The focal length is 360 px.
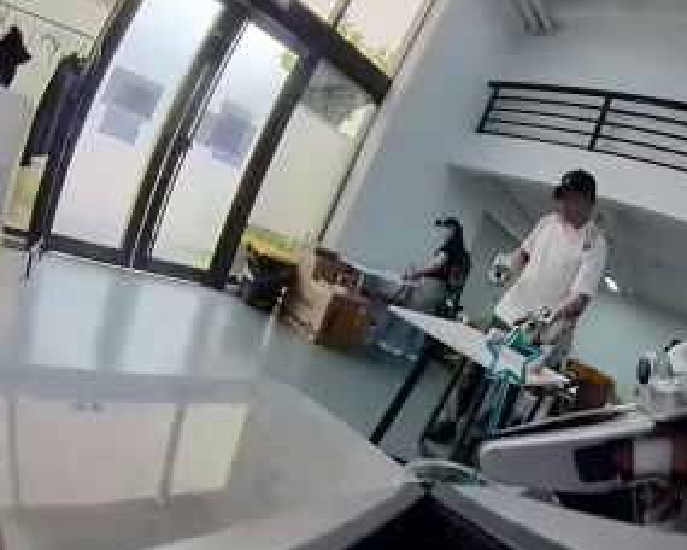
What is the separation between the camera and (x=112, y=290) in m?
2.442

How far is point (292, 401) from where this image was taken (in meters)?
0.506

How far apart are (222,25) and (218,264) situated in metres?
2.047

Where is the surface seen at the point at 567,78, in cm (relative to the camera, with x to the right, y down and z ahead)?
(254.9, -243.7, 355.3)

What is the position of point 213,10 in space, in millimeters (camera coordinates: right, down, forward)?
(-1126, -2125, 2646)

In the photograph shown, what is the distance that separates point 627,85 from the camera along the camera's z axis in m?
2.992

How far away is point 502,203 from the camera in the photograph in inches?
208.63

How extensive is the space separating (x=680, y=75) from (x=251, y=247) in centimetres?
475.8

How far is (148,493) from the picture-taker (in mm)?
258

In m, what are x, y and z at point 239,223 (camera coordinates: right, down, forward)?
(-0.962, -0.481, 3.407)

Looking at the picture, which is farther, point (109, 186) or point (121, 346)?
point (109, 186)

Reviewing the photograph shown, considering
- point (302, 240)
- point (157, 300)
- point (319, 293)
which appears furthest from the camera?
point (302, 240)

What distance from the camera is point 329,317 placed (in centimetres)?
314.1

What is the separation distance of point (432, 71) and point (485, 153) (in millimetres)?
1128

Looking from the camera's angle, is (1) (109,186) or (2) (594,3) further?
(2) (594,3)

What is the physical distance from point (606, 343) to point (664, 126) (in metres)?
4.706

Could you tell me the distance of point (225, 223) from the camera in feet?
11.019

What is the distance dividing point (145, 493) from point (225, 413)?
162 millimetres

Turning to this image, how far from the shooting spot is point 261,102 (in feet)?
10.395

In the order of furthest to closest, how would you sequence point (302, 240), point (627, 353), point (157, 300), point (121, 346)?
point (627, 353) > point (302, 240) > point (157, 300) > point (121, 346)

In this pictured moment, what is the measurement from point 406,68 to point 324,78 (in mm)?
932

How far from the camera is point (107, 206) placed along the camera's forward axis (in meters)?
2.722

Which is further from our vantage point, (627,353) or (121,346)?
(627,353)
